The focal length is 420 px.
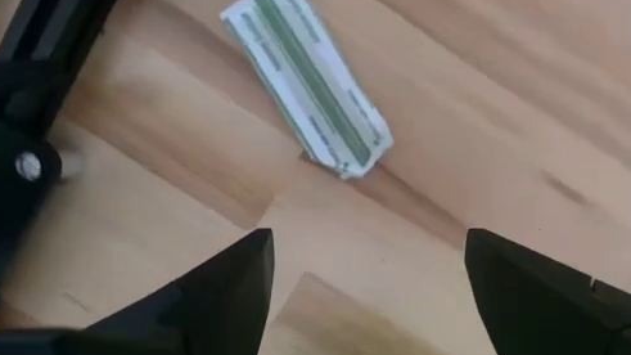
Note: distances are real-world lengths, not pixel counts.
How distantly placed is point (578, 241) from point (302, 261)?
122mm

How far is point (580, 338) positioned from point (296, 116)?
135mm

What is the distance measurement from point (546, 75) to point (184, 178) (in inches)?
6.34

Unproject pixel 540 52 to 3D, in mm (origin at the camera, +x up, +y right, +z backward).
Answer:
(52, 93, -166)

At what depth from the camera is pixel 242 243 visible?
96 mm

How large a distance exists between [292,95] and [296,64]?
1.3 cm

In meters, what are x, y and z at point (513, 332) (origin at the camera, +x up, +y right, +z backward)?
(-0.032, 0.040, -0.082)

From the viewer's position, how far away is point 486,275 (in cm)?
9.3

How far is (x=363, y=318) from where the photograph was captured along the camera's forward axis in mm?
189

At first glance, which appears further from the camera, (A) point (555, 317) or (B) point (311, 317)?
(B) point (311, 317)

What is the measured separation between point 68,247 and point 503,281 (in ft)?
0.627

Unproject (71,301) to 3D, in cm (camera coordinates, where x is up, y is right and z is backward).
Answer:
(-5.9, -11.6, -20.2)

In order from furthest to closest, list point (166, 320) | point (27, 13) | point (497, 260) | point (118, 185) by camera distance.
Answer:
point (118, 185) → point (27, 13) → point (497, 260) → point (166, 320)

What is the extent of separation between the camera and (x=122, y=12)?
181 mm

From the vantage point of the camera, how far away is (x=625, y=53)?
0.163 m

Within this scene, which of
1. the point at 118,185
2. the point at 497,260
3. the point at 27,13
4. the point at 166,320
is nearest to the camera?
the point at 166,320

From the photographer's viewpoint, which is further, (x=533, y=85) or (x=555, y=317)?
(x=533, y=85)

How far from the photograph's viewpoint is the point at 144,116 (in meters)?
0.186

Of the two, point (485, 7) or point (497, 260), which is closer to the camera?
point (497, 260)

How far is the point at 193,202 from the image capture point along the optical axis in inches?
7.45

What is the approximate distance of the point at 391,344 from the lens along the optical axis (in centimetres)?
18.9

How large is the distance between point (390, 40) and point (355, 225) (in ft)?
0.263

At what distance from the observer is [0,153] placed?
16.7 cm
